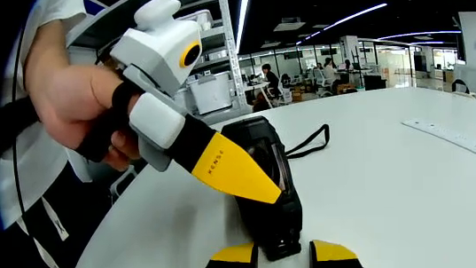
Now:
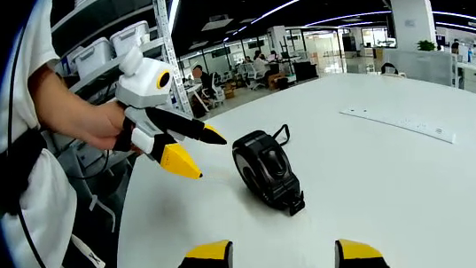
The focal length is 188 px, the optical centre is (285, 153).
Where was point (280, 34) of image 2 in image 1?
[352, 44]
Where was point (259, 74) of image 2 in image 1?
[327, 81]
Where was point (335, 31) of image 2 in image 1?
[407, 48]
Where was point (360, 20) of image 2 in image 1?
[431, 39]
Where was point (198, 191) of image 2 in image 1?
[197, 183]
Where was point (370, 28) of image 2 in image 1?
[441, 49]
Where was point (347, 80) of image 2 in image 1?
[415, 93]
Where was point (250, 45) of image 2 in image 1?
[322, 52]
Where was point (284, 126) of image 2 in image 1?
[325, 127]
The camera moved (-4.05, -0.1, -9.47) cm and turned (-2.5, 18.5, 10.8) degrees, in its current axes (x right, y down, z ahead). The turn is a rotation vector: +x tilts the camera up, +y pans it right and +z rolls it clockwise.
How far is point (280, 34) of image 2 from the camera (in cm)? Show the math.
Match in image 1: (352, 44)
Lens distortion: too large to triangulate
Estimated depth: about 503.8 cm
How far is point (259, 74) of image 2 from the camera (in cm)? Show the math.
Match in image 1: (327, 81)
Lens distortion: too large to triangulate
Estimated depth: about 461.2 cm
